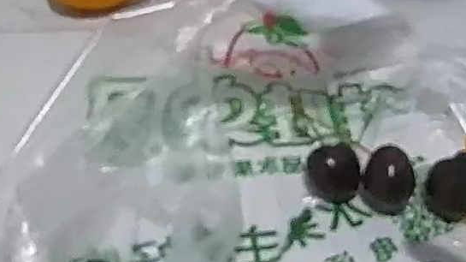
Quick one: is the dark cherry at (331,169) under 1cm wide?
[A] Yes
[B] No
[B]
